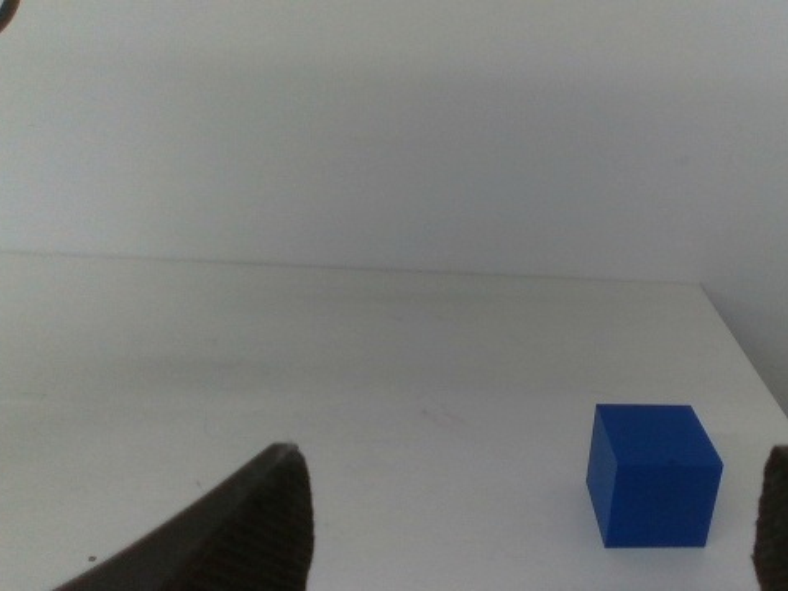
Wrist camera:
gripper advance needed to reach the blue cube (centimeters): 18.8
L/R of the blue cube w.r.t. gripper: right
